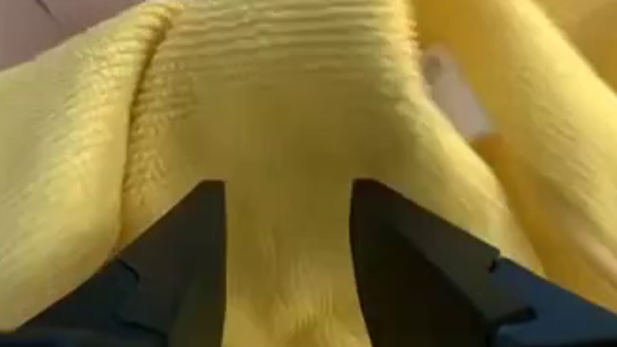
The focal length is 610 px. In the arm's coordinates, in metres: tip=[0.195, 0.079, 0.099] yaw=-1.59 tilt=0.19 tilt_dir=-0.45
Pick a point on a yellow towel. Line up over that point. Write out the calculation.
Yellow towel: at (289, 206)
Where the gripper would land: (296, 202)
Offset right in the image ≈ -0.001 m
Offset up in the image ≈ -0.001 m
Image right, in the arm's axes = (cos(yaw), sin(yaw)) = (cos(-1.59), sin(-1.59)) = (-0.019, -1.000)
Image up, in the arm's axes = (-sin(yaw), cos(yaw)) = (1.000, -0.019)
Move = offset right · image right + offset up · image up = -0.001 · (-0.019, -1.000) + (-0.001) · (1.000, -0.019) = (-0.001, 0.001) m
Target = tip + move = (0.195, 0.079) + (-0.001, 0.001) = (0.194, 0.080) m
Distance to move = √((-0.001)² + 0.001²) = 0.001 m
Lined up before the move (within 0.02 m)? 0.001 < 0.02, so yes
